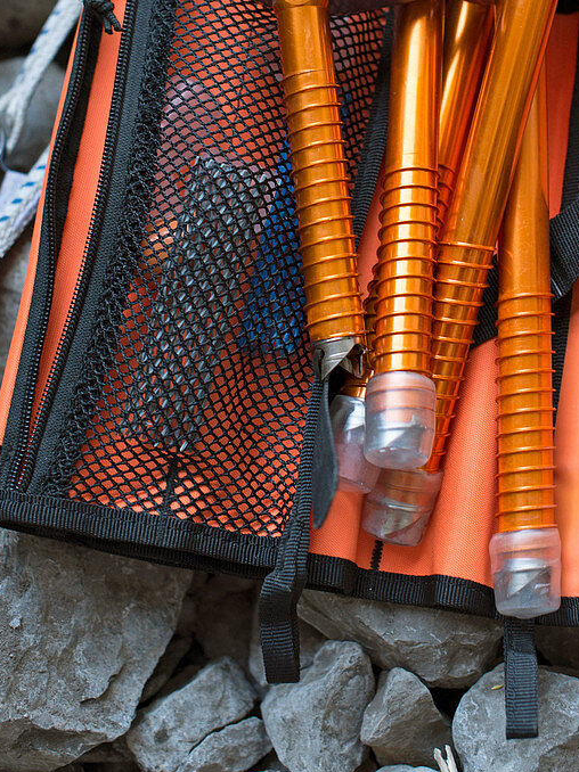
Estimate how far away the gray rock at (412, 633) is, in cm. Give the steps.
Edge pixels: (298, 615), (499, 646)
Real size: about 6.6 cm
Size in pixels = sqrt((499 - 298)^2 + (646 - 615)^2) = 203 px
Focal length: about 2110 px
Distance from the camera = focal length * real size / size in pixels = 2110 * 6.6 / 203 = 68.6 cm
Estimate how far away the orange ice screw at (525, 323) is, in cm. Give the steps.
Edge pixels: (535, 96), (535, 615)
Real size: about 16.2 cm
Size in pixels = 615 - 96 = 519 px
Distance from the camera = focal length * real size / size in pixels = 2110 * 16.2 / 519 = 65.9 cm
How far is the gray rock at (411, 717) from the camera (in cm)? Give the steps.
Edge pixels: (400, 667), (400, 764)
Real size: about 3.1 cm
Size in pixels = 764 - 667 = 97 px
Distance from the camera = focal length * real size / size in pixels = 2110 * 3.1 / 97 = 67.4 cm
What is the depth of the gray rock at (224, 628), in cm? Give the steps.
Edge pixels: (242, 577), (242, 669)
Real size: about 3.2 cm
Size in pixels = 669 - 577 = 92 px
Distance from the camera = focal length * real size / size in pixels = 2110 * 3.2 / 92 = 73.4 cm
